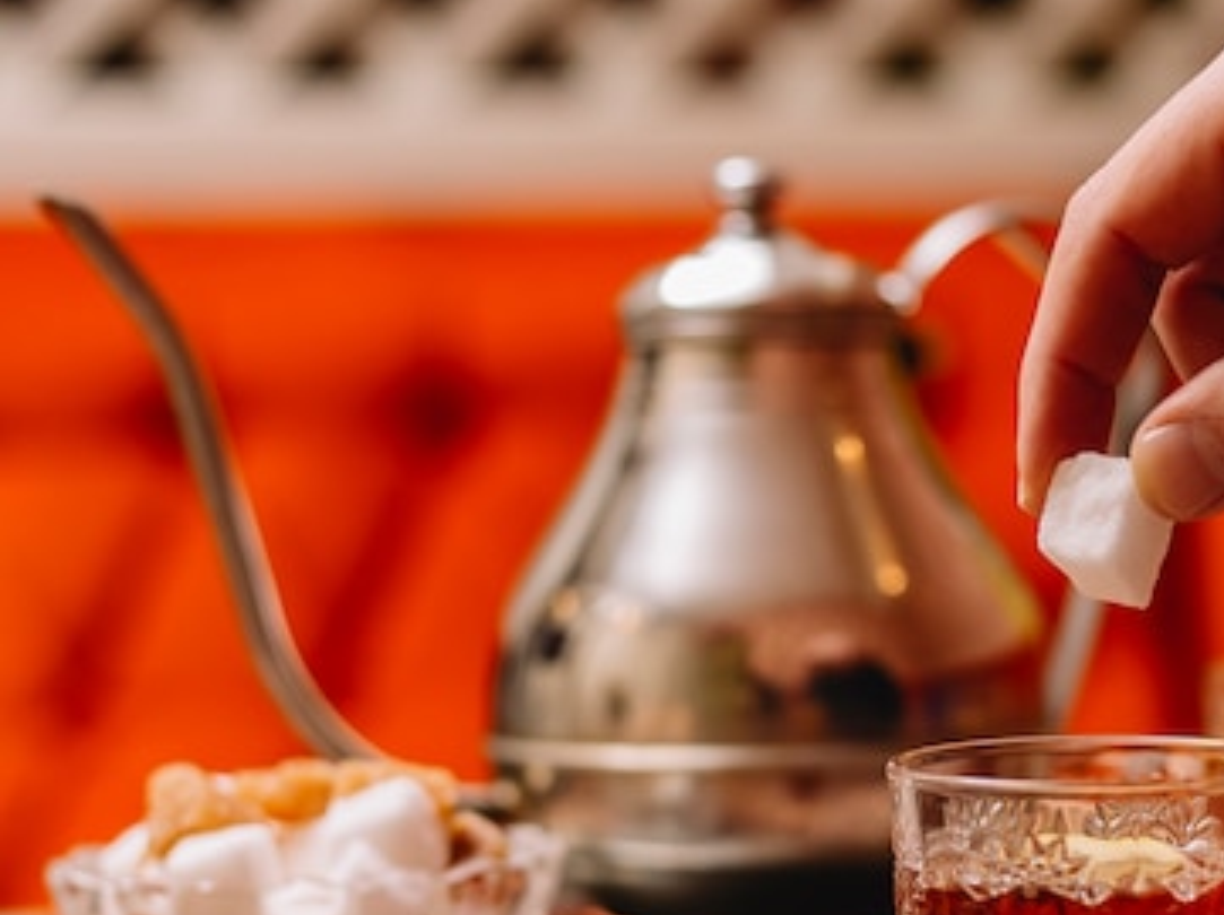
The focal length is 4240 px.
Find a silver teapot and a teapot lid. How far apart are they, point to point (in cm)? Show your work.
Silver teapot: pixel (717, 577), depth ≈ 86.6 cm
Teapot lid: pixel (754, 276), depth ≈ 89.6 cm
Difference across the image ≈ 6.3 cm
Depth difference = 89.6 - 86.6 = 3.0 cm
Distance = √(difference across the image² + depth difference²) = √(6.3² + 3.0²) = 7.0 cm
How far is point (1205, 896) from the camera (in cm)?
67.1
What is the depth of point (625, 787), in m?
0.86
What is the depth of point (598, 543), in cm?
88.6
